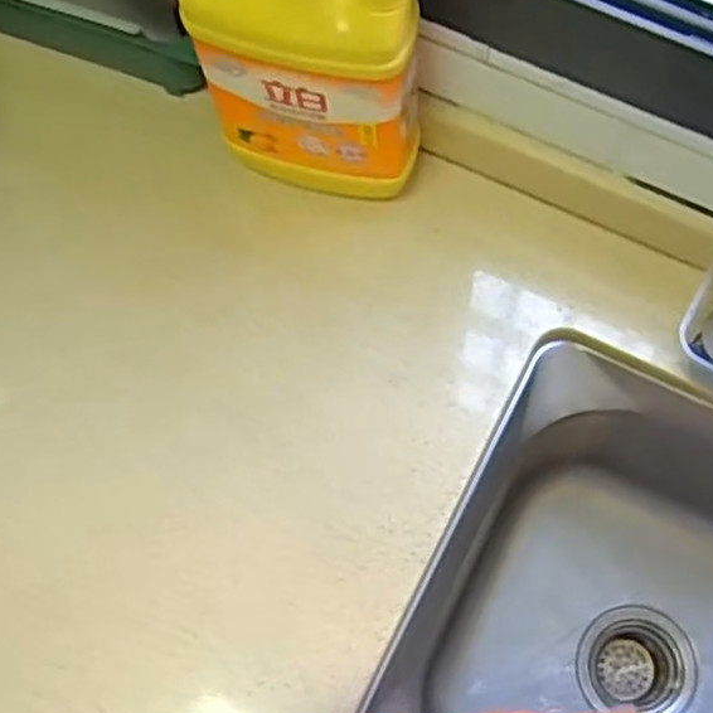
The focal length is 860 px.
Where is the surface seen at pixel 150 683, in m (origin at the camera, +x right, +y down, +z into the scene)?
(-0.140, 0.227, 0.585)

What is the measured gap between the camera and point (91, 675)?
59.1 centimetres

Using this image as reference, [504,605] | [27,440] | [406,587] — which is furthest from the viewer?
[504,605]

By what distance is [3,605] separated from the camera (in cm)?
62.5

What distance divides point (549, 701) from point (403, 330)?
1.207 ft

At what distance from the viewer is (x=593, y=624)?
2.535ft

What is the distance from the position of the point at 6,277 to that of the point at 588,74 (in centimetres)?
48.6

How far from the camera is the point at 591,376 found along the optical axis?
66.5 cm

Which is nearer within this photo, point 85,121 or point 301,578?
point 301,578

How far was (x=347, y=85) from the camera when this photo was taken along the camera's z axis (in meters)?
0.587

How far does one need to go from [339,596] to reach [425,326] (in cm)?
21.7

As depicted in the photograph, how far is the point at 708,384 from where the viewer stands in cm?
62.6

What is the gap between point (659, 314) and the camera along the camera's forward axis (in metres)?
0.663

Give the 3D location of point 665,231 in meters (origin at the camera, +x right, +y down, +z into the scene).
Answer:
(0.237, -0.092, 0.642)

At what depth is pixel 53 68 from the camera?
794 mm

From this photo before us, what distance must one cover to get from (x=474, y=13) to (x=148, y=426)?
0.376 m

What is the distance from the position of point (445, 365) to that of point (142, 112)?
34.7 cm

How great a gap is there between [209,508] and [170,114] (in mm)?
347

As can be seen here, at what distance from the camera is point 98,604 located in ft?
2.013

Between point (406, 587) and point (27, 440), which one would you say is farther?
point (27, 440)

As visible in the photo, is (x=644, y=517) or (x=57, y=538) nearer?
(x=57, y=538)

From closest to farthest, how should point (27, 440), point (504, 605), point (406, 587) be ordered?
point (406, 587), point (27, 440), point (504, 605)

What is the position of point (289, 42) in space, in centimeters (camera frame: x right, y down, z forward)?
(-3.8, -18.9, 55.8)
